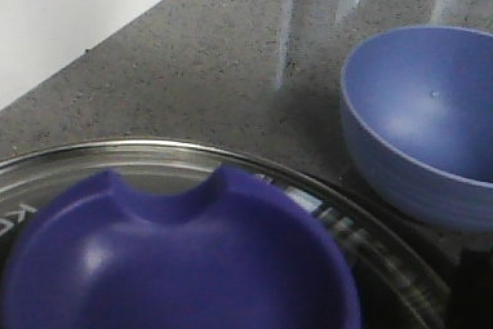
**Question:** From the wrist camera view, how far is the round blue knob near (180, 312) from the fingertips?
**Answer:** 0.4 inches

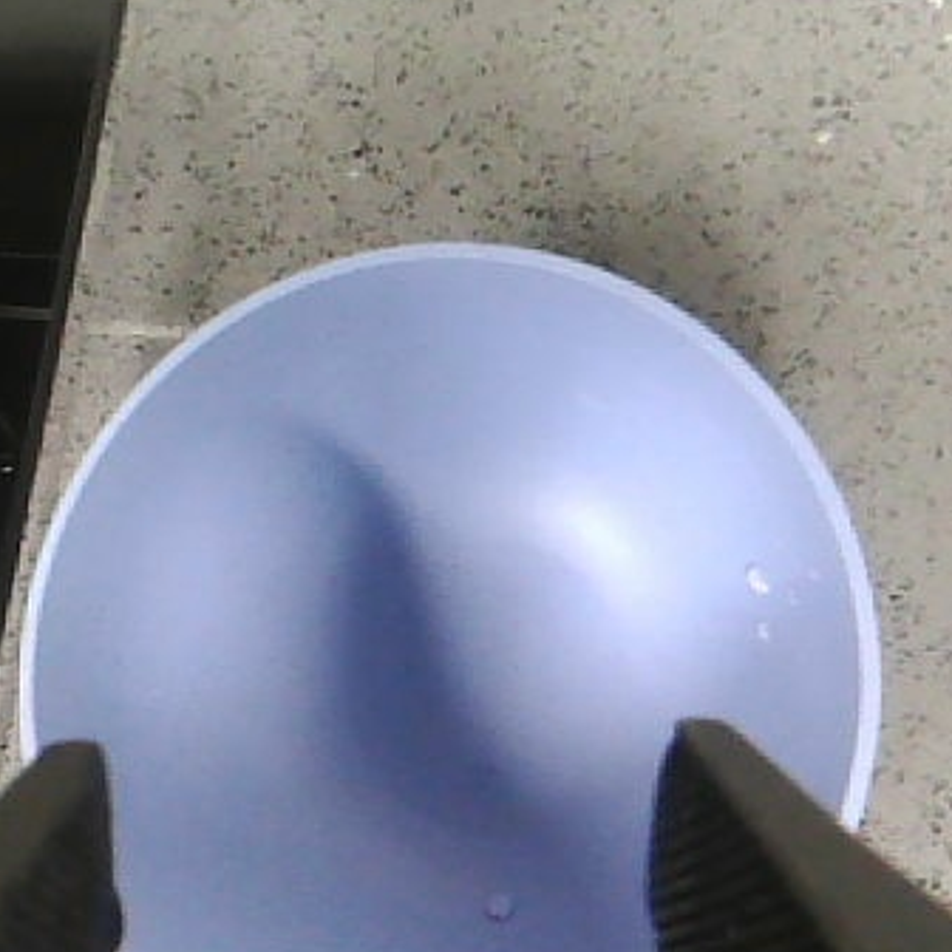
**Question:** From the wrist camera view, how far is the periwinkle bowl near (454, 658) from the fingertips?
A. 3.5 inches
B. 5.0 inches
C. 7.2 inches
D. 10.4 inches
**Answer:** C

